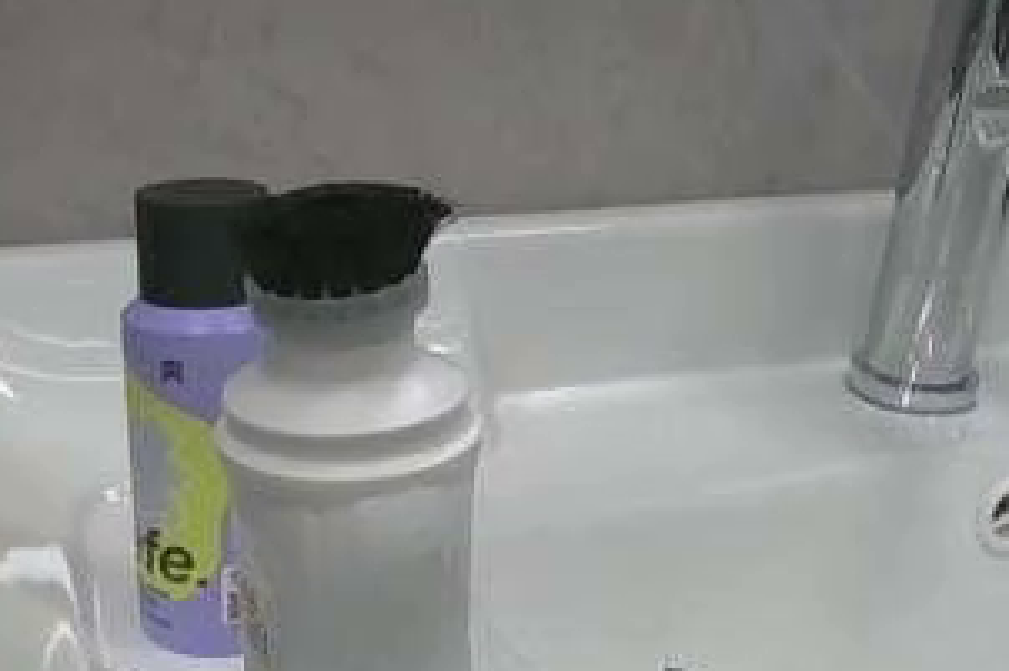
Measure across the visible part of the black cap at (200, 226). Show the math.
Actual size: about 3.3 cm
Endpoints: (200, 178), (200, 308)
Size in the image = 308 - 178 = 130 px
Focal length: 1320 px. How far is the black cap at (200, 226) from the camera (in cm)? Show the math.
Depth = focal length * actual size / size in the image = 1320 * 3.3 / 130 = 33.5 cm
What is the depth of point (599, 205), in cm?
54.4
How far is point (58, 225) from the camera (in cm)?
48.9
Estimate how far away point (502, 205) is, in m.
0.532
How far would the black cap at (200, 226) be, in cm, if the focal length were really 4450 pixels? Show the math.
Depth = focal length * actual size / size in the image = 4450 * 3.3 / 130 = 113.0 cm
